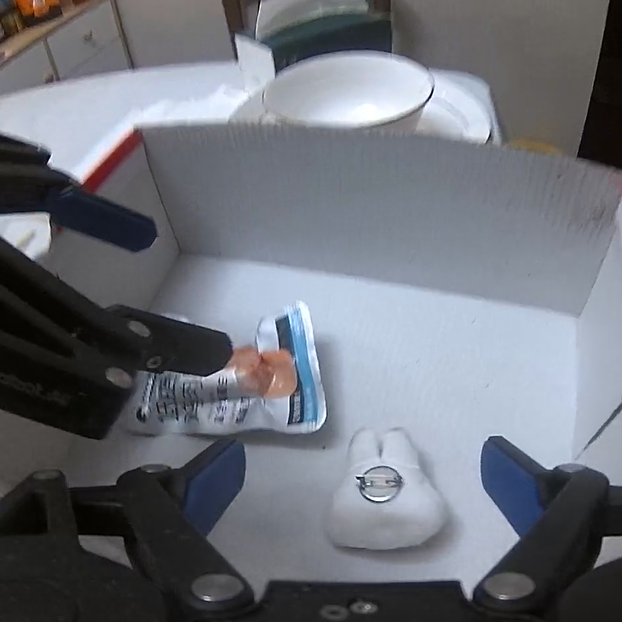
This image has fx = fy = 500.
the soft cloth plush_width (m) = 0.04
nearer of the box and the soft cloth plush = soft cloth plush
